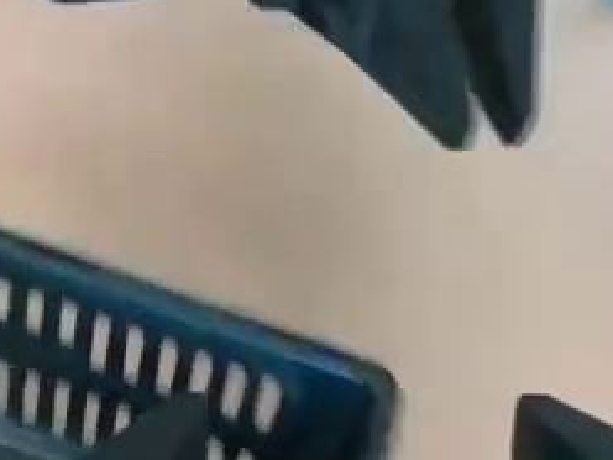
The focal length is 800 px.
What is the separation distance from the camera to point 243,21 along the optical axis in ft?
1.235

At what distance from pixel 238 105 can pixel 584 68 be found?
0.190m

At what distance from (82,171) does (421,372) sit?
0.445 feet

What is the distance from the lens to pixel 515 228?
1.017 ft

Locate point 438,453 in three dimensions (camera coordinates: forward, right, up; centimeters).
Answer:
(22.7, 3.8, -6.4)

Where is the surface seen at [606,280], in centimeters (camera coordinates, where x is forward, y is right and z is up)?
(29.9, 11.2, -1.9)

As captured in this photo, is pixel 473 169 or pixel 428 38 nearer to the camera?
pixel 428 38

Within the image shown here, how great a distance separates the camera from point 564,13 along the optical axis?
44.2 centimetres

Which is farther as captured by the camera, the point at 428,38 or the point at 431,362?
the point at 431,362

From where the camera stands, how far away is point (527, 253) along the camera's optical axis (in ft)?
0.990

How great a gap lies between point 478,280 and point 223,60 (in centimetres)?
14.7

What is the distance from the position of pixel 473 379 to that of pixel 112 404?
0.115 metres

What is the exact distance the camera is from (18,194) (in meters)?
0.267

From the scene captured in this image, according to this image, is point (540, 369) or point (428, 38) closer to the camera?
point (428, 38)

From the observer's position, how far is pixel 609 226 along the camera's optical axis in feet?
1.061

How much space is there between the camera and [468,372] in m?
0.252

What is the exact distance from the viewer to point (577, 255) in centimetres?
30.6

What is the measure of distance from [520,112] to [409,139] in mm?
161

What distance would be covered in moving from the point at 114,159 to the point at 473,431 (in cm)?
15.6

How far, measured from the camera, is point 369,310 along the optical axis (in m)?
0.263

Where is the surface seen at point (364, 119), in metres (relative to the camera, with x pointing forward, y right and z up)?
(0.340, 0.024, 0.045)
